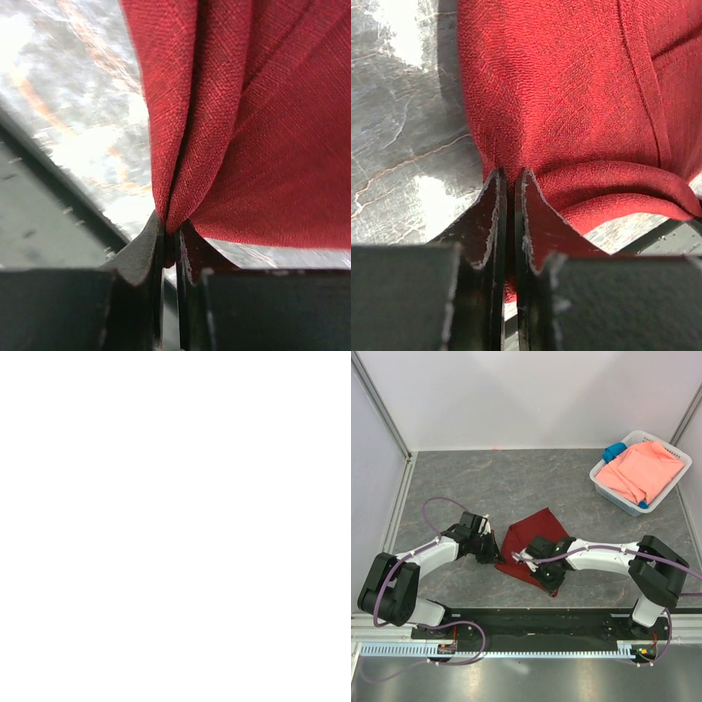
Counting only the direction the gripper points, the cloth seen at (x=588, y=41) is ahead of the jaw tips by 5.2 cm.
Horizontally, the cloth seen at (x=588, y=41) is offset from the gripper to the right.
